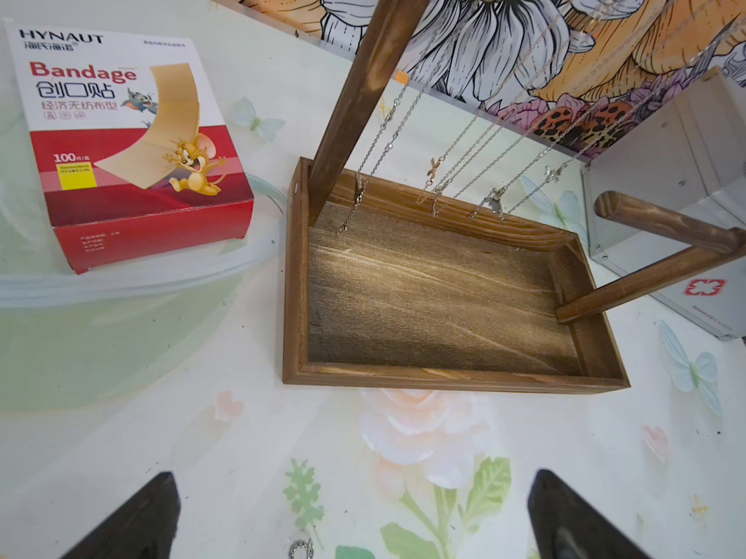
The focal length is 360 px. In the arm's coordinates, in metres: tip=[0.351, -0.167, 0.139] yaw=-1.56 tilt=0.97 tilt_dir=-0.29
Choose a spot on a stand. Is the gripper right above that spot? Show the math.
Stand: at (456, 378)
Going straight down, the gripper lands at: (267, 483)
Offset right in the image ≈ 0.115 m
Offset up in the image ≈ 0.059 m
Image right, in the arm's axes = (cos(yaw), sin(yaw)) = (cos(-1.56), sin(-1.56)) = (0.011, -1.000)
Image up, in the arm's axes = (-sin(yaw), cos(yaw)) = (1.000, 0.011)
Move = offset right × image right + offset up × image up = 0.115 × (0.011, -1.000) + 0.059 × (1.000, 0.011) = (0.060, -0.114) m
Target = tip + move = (0.351, -0.167) + (0.060, -0.114) = (0.411, -0.281) m
Distance to move = √(0.060² + (-0.114)²) = 0.129 m
Lined up (within 0.02 m)? 0.129 ≥ 0.02, so no
